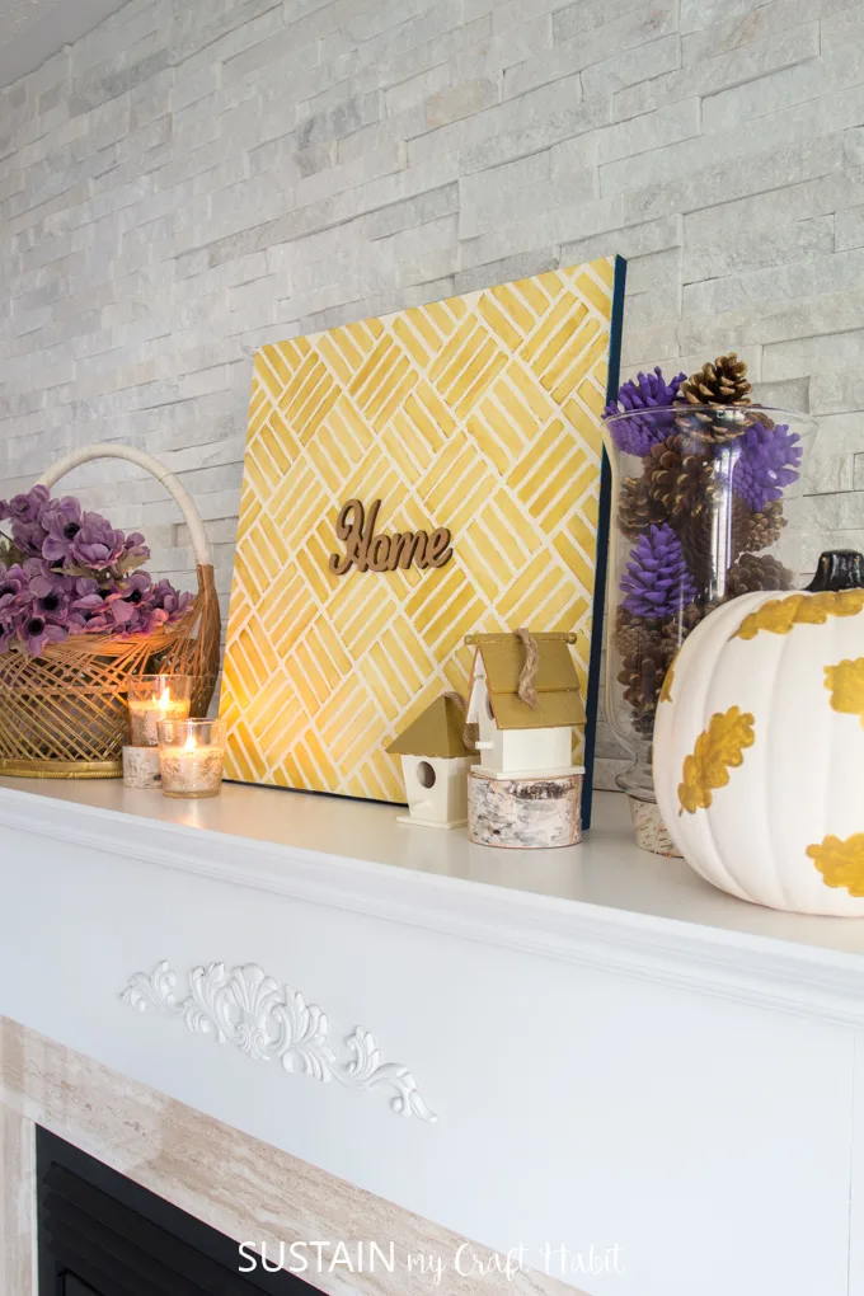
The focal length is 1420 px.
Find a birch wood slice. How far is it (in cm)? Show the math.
Location: (525, 812)
Edge pixels: (468, 811), (581, 813)
Size in pixels = √((581 - 468)² + (813 - 811)²) = 113 px
Actual size ≈ 8.5 cm
Depth = focal length · actual size / size in pixels = 1420 · 8.5 / 113 = 106.8 cm
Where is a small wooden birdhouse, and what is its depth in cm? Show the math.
Location: (525, 704)
Edge pixels: (520, 630), (529, 778)
Size in pixels = √((529 - 520)² + (778 - 630)²) = 148 px
Actual size ≈ 11.2 cm
Depth = focal length · actual size / size in pixels = 1420 · 11.2 / 148 = 107.5 cm
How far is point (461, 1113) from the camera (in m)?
1.056
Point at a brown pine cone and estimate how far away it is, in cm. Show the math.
Location: (646, 679)
Edge pixels: (638, 731), (654, 633)
Size in pixels = √((654 - 638)² + (731 - 633)²) = 99 px
Actual size ≈ 7.5 cm
Depth = focal length · actual size / size in pixels = 1420 · 7.5 / 99 = 107.6 cm
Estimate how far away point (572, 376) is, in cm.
122.1
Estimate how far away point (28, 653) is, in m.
1.452
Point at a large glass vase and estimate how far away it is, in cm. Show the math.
Location: (689, 549)
Edge pixels: (639, 841), (732, 405)
Size in pixels = √((732 - 639)² + (841 - 405)²) = 446 px
Actual size ≈ 32.4 cm
Depth = focal length · actual size / size in pixels = 1420 · 32.4 / 446 = 103.2 cm
